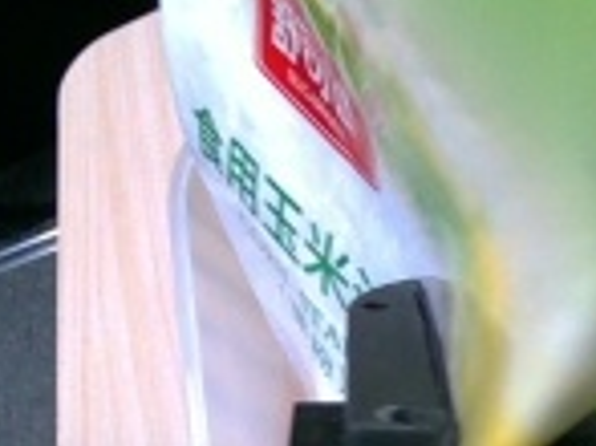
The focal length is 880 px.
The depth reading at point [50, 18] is 37.9 inches.
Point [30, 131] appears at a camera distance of 43.2 inches.
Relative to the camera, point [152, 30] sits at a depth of 14.3 inches.
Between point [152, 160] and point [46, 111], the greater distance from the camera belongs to point [46, 111].
